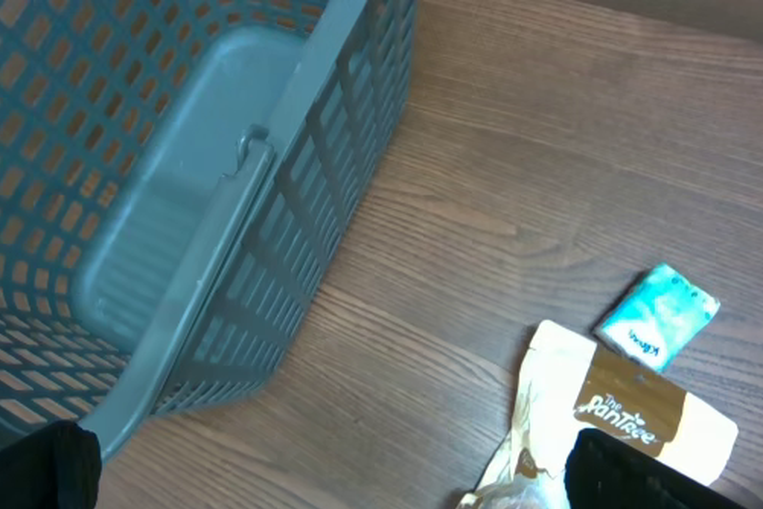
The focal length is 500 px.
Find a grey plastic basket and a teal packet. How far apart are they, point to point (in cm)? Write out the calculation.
Grey plastic basket: pixel (110, 153), depth ≈ 47.2 cm
Teal packet: pixel (666, 310), depth ≈ 37.5 cm
Offset across the image ≈ 48.9 cm
Depth offset = 47.2 - 37.5 = 9.7 cm
Total distance = √(offset across the image² + depth offset²) = √(48.9² + 9.7²) = 49.9 cm
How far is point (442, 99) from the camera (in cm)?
49.7
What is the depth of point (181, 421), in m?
0.46
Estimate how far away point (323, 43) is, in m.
0.21
